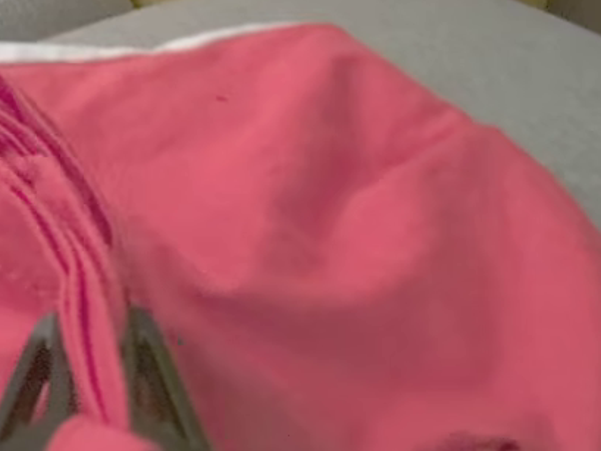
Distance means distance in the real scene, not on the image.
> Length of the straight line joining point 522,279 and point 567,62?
~163 mm
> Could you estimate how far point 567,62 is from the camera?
Estimated at 303 mm.
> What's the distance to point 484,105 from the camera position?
The camera is 272 mm from point 484,105.
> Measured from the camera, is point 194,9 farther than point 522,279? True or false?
true
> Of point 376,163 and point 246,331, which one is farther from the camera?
Point 376,163 is more distant.
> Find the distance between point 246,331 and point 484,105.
That's roughly 162 mm.
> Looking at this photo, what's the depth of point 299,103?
It's about 191 mm away.
